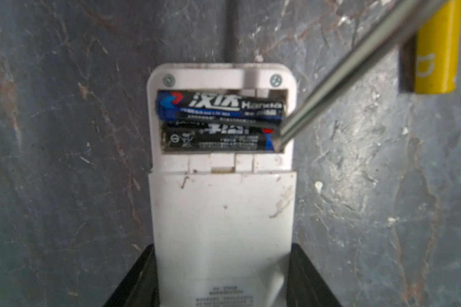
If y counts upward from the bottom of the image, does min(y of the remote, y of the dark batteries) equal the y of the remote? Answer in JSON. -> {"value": "yes"}
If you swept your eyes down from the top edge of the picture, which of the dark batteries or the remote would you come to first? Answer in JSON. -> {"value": "the dark batteries"}
